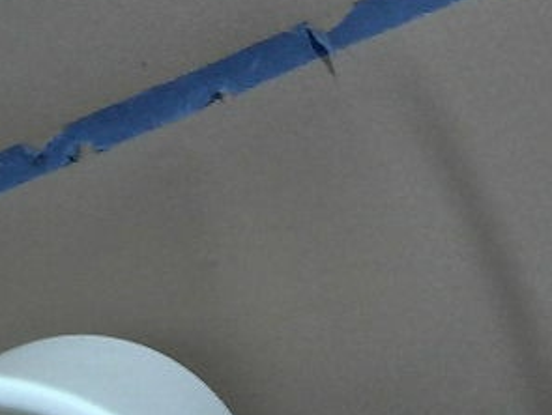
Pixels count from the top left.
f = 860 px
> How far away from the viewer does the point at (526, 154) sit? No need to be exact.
22 cm
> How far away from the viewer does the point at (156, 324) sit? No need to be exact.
22 cm
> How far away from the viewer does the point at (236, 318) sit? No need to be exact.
22 cm
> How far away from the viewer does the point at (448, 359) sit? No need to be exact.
22 cm
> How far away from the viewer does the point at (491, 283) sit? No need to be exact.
22 cm
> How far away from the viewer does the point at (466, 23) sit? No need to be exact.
21 cm
